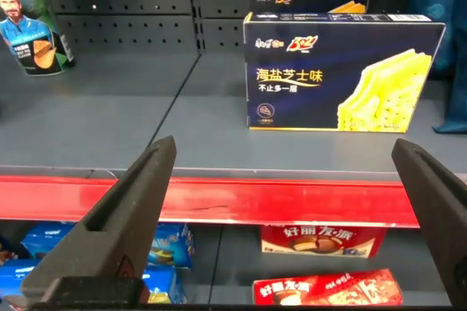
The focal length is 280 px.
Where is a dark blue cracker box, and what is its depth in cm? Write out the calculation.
Location: (343, 73)
Edges: (245, 66), (429, 70)
Size in pixels = √((429 - 245)² + (70 - 66)²) = 184 px
Actual size ≈ 16.0 cm
Distance from the camera = focal length × actual size / size in pixels = 280 × 16.0 / 184 = 24.3 cm
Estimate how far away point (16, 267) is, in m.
0.472
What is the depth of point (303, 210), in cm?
24.4
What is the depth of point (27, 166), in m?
0.257
